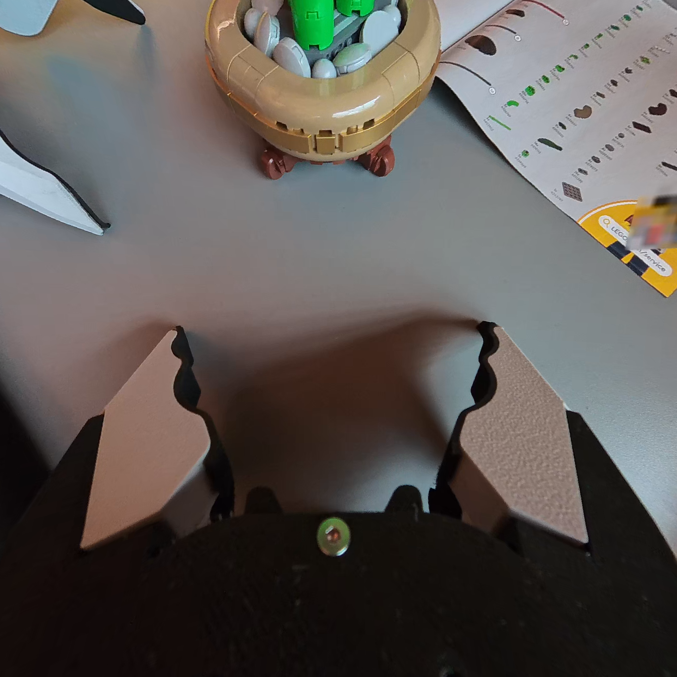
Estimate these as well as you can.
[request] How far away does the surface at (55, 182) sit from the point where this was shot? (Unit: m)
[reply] The depth is 0.133 m.
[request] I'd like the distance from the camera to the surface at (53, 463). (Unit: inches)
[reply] 5.0 in or so.
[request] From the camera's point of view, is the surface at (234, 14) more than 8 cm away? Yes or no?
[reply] Yes
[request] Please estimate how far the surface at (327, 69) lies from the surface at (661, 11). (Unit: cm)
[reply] My estimate is 25.8 cm.
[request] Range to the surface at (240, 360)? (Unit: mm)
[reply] Approximately 140 mm.
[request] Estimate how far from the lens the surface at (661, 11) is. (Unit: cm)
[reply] The depth is 18.9 cm.
